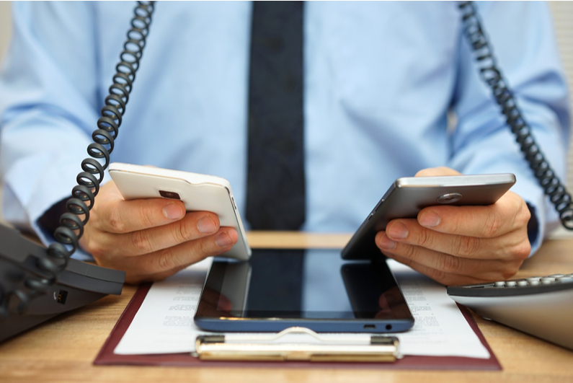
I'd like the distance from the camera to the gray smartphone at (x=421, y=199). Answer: 334 millimetres
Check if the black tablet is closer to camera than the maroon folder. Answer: Nope
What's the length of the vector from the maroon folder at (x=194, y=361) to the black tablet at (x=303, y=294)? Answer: 93 millimetres
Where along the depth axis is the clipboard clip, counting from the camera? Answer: 296 millimetres
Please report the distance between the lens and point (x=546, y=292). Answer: 294 millimetres
